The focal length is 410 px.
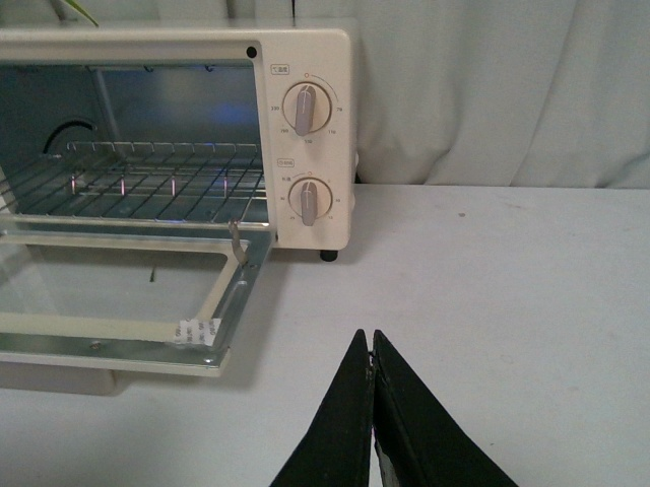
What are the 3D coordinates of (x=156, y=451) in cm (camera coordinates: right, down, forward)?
(-9.8, 11.9, 23.4)

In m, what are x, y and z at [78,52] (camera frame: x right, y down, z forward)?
(-0.174, -0.138, 0.282)

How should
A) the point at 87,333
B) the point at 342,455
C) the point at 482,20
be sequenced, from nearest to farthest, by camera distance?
the point at 342,455, the point at 87,333, the point at 482,20

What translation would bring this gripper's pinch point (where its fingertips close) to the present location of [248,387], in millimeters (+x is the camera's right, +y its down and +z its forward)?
(-60, 72, 174)

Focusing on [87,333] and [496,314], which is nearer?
[87,333]

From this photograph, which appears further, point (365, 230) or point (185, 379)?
point (365, 230)

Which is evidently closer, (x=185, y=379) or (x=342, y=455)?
(x=342, y=455)

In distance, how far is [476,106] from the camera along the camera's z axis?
1.607 feet

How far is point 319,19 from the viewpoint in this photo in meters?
0.434

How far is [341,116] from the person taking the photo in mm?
300

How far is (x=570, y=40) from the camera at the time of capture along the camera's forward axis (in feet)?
1.453

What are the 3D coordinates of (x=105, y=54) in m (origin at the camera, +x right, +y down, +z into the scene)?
(-0.155, -0.137, 0.282)

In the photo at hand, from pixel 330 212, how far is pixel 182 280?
0.152 m

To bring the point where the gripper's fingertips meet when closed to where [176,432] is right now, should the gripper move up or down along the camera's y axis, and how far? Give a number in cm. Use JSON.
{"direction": "down", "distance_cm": 9.0}

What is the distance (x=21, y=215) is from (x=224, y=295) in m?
0.245

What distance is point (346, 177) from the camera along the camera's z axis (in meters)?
0.328

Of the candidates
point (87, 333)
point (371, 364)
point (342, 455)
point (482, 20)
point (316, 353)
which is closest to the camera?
point (342, 455)

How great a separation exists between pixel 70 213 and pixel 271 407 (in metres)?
0.311

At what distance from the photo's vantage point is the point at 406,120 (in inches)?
20.05

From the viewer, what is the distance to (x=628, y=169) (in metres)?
0.537

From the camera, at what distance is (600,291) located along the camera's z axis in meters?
0.367

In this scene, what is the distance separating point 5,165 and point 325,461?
0.458 m

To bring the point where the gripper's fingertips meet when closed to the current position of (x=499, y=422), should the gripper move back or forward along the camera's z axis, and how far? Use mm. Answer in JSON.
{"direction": "forward", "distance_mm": 152}

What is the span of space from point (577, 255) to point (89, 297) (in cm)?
47.6

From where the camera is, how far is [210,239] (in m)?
0.362

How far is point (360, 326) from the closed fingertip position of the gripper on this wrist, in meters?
0.231

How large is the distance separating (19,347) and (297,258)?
23.4 centimetres
